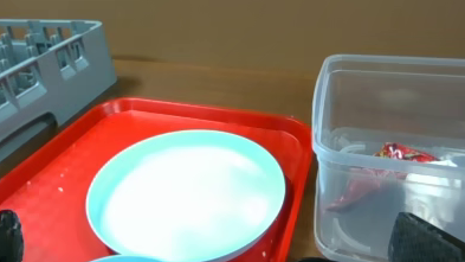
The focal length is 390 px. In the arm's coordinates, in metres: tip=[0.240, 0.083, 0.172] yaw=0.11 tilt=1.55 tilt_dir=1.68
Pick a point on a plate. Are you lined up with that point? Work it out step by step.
Plate: at (187, 192)
Spot straight below the gripper: below the picture
Gap right in the picture: about -0.034 m
Gap up in the picture: about 0.224 m
Picture right, in the arm's axes = (cos(yaw), sin(yaw)) = (cos(0.11), sin(0.11)) = (0.994, 0.110)
Picture up, in the arm's axes = (-sin(yaw), cos(yaw)) = (-0.110, 0.994)
Move = gap right * picture right + gap up * picture up = -0.034 * (0.994, 0.110) + 0.224 * (-0.110, 0.994) = (-0.058, 0.219) m
Target = tip + move = (0.240, 0.083) + (-0.058, 0.219) = (0.182, 0.302) m
Length of the move = sqrt((-0.058)^2 + 0.219^2) = 0.227 m
Lined up (within 0.02 m)? 0.227 >= 0.02, so no
